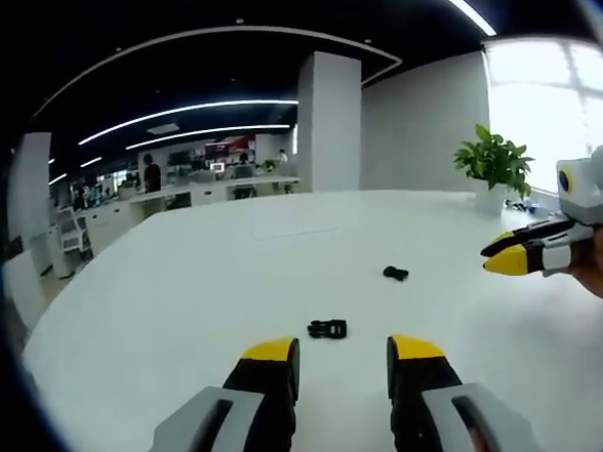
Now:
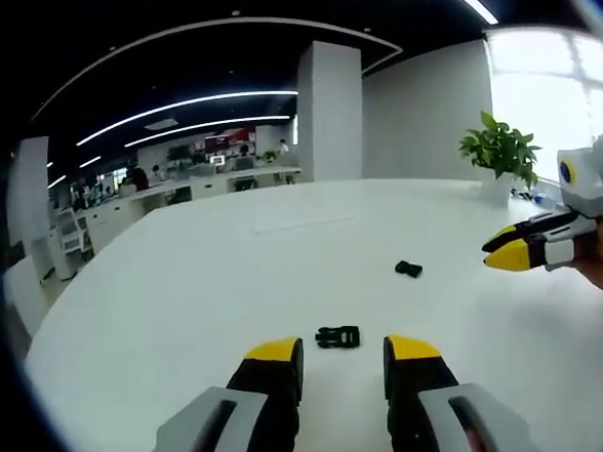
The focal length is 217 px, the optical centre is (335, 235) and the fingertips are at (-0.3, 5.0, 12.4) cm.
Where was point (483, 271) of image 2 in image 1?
[479, 277]
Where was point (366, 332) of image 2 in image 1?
[354, 328]
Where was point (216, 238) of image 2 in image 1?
[218, 242]
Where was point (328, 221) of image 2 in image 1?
[325, 229]
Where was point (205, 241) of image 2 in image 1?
[207, 244]
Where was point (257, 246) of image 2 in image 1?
[257, 250]
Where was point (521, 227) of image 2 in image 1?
[519, 233]
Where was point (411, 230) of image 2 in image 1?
[404, 238]
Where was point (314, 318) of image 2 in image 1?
[307, 314]
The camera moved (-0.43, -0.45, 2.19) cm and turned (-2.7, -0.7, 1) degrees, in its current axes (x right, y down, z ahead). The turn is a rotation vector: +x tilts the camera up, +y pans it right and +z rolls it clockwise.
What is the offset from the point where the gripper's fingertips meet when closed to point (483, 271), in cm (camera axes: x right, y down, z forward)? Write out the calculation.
Same point in image 1: (479, 277)
Lens distortion: too large to triangulate
Estimated depth ≈ 21.4 cm
Right of the camera ≈ 17.7 cm
Down from the camera ≈ 4.2 cm
Offset = (right, down, depth) − fingertips = (17.7, 4.2, 21.4) − (-0.3, 5.0, 12.4) = (18.0, -0.8, 9.0) cm
Would closing now pinch that exact spot? no
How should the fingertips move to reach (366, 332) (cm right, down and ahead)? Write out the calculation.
Same point in image 1: (354, 328)
Lens distortion: too large to triangulate
Estimated depth ≈ 14.5 cm
Right of the camera ≈ 2.2 cm
Down from the camera ≈ 7.0 cm
Offset = (right, down, depth) − fingertips = (2.2, 7.0, 14.5) − (-0.3, 5.0, 12.4) = (2.5, 2.0, 2.1) cm
Would closing now pinch that exact spot? no
